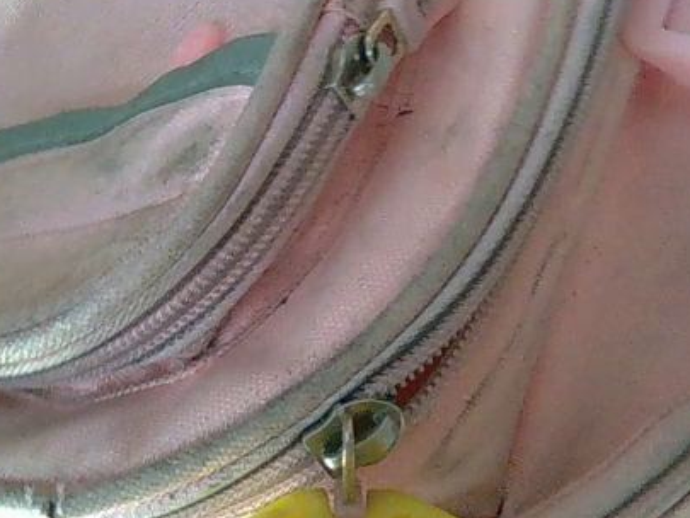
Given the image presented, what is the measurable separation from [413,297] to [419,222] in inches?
0.52

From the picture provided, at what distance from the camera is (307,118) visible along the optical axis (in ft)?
0.37

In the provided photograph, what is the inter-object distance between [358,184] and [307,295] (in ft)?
0.08

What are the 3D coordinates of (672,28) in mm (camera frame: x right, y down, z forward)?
(65, -46, 133)

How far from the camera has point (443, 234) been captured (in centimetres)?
10.9

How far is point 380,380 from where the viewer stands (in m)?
0.11

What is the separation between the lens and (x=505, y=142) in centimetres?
11.4

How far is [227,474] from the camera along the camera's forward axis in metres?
0.11

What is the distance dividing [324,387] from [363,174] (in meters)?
0.04

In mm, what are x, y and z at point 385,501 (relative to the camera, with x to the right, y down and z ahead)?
(5, 31, 84)

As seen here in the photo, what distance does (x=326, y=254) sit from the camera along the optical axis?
4.59 inches

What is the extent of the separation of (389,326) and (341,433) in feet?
0.06

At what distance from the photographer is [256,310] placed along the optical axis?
117mm

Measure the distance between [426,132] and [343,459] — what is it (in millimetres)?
60

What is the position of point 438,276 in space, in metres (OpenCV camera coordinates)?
(0.015, 0.003, 0.107)

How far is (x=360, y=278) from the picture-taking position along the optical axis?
0.361 ft

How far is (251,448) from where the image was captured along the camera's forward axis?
0.343 ft

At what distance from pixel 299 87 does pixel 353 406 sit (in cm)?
5.4
